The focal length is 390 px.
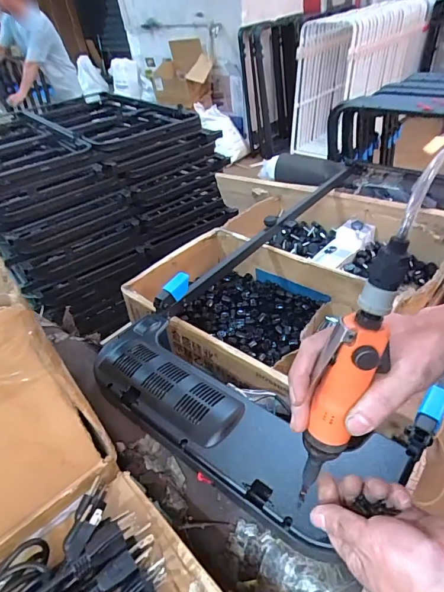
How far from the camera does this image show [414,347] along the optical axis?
32.5 centimetres

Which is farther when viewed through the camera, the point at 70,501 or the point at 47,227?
the point at 47,227

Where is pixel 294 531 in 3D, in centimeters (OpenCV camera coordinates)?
(7.9, 25.5, 42.7)

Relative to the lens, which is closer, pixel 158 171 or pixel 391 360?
pixel 391 360

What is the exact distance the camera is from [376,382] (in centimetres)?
31.7

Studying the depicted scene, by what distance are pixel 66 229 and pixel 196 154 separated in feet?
2.235

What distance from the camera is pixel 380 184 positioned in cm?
117.6

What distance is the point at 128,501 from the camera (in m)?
0.462

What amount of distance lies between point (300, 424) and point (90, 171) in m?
1.462

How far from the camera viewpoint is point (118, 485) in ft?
1.566

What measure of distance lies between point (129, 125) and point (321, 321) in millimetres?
1929

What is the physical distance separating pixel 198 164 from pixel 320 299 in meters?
1.142

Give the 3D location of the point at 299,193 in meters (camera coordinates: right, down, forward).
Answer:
(0.254, -0.335, 1.283)

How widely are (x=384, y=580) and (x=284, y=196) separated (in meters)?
1.111

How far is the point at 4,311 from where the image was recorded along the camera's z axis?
30.8 centimetres

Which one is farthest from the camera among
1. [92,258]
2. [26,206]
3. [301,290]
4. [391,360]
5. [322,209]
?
[92,258]

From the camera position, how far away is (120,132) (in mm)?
2321

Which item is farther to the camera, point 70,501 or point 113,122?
point 113,122

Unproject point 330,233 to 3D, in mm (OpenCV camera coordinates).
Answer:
(346, -199, 1251)

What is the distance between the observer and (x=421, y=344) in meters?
0.327

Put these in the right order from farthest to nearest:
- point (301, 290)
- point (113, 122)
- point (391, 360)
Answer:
point (113, 122) > point (301, 290) > point (391, 360)

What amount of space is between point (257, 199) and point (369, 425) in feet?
3.702

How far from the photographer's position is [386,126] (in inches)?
55.73
